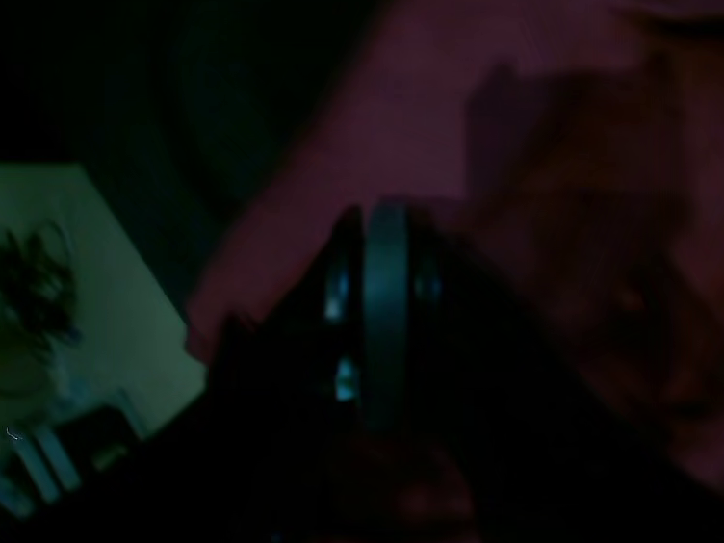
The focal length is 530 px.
Depth estimate for the spot at pixel (128, 357), please. In mm, please. -> About 1571 mm.
Depth estimate for the spot at pixel (201, 96), please. In mm, please. -> About 199 mm.
Depth estimate for the spot at pixel (251, 193), please. In mm, please. -> About 196 mm.
Depth estimate for the spot at pixel (145, 190), please. In mm, please. -> About 232 mm.
